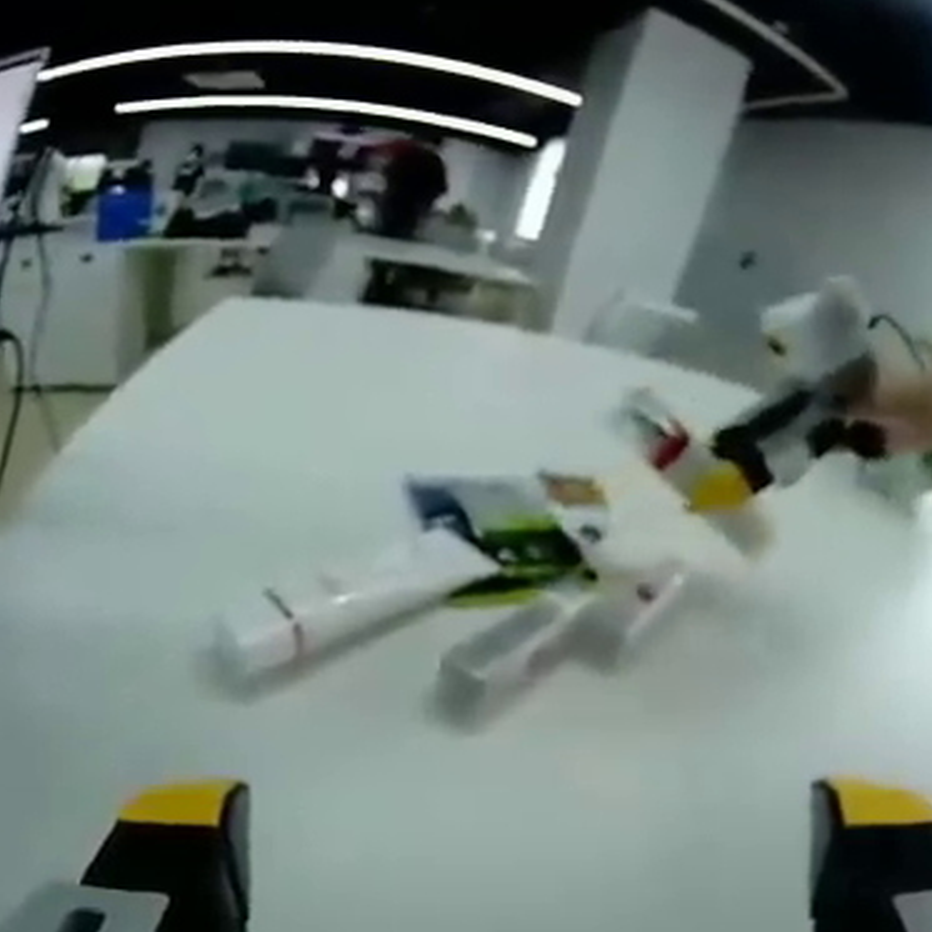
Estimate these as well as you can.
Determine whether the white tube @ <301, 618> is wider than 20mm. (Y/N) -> Y
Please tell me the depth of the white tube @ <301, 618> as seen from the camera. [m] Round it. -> ~0.25m
